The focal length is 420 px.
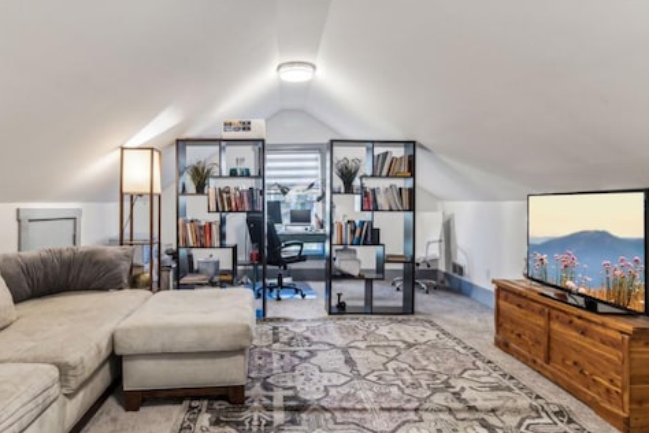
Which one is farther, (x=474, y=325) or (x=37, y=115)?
(x=474, y=325)

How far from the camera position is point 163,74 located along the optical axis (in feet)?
9.28

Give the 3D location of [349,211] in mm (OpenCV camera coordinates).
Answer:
(346, -76, 6147)

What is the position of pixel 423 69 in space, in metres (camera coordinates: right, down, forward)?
(0.67, -1.01, 2.92)

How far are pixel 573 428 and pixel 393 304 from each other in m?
2.69

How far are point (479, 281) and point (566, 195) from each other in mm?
2410

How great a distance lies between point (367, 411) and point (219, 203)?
264cm

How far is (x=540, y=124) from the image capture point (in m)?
2.70

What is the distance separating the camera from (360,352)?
3.33 m

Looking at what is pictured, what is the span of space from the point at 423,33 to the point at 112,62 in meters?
1.80

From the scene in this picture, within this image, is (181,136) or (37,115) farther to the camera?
(181,136)

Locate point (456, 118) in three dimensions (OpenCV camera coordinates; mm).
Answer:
(1020, -772, 3389)

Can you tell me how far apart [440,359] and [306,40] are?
2688 millimetres

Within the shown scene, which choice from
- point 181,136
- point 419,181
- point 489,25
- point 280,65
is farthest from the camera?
point 419,181

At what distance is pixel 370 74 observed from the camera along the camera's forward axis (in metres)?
3.51

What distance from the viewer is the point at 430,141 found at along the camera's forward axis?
14.2 ft

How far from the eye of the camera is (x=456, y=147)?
3989 millimetres

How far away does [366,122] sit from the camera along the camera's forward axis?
5090mm

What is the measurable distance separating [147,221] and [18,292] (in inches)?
122

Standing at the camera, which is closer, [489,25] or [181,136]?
[489,25]

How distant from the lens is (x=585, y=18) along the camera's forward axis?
5.80ft

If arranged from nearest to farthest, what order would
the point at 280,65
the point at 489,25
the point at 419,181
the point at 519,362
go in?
the point at 489,25
the point at 519,362
the point at 280,65
the point at 419,181

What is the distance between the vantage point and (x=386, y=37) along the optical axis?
2768 mm
